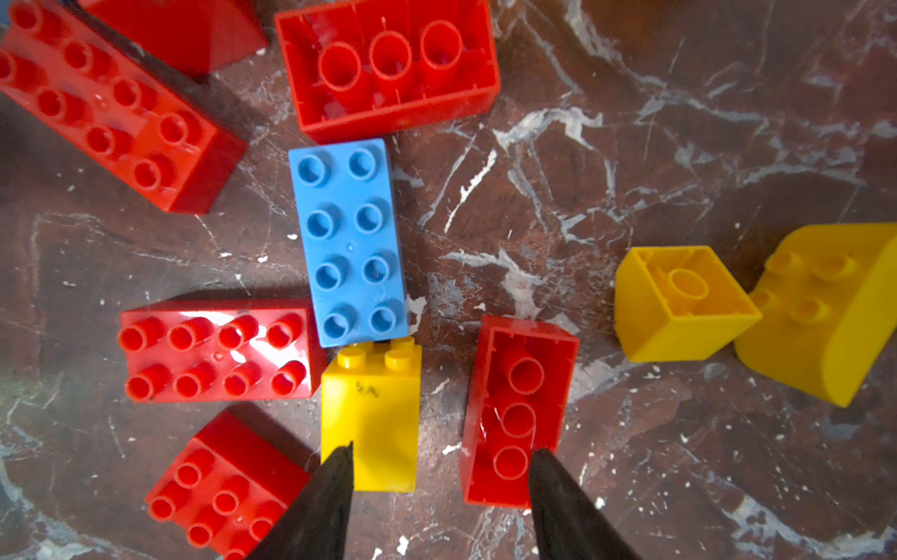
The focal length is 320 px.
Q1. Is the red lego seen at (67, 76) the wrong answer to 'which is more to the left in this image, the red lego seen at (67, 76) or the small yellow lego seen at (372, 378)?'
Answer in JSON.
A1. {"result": "no"}

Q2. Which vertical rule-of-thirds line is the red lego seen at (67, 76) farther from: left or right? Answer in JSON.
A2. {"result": "right"}

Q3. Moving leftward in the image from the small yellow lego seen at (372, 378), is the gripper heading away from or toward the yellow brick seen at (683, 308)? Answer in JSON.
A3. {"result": "away from"}

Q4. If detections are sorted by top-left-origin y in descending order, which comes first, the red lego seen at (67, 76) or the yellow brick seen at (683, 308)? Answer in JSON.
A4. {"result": "the yellow brick"}

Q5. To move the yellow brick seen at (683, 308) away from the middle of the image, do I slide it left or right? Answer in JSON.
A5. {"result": "right"}

